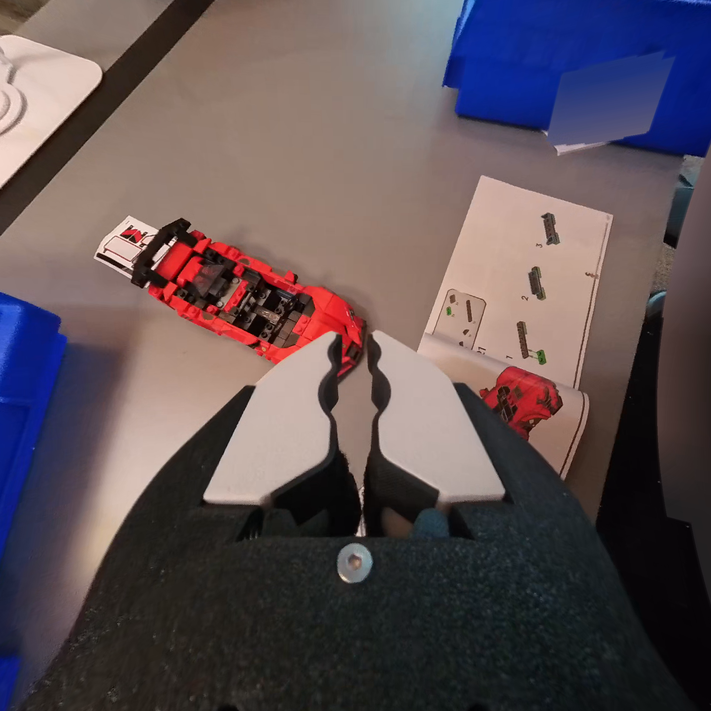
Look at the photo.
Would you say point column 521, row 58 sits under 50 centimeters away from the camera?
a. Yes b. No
a
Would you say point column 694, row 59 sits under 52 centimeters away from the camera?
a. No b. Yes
b
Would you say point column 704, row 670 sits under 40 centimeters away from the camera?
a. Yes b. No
a
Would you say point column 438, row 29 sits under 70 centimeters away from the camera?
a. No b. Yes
b
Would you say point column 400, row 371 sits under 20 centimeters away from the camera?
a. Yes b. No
a
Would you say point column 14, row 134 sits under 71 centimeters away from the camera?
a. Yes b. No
a
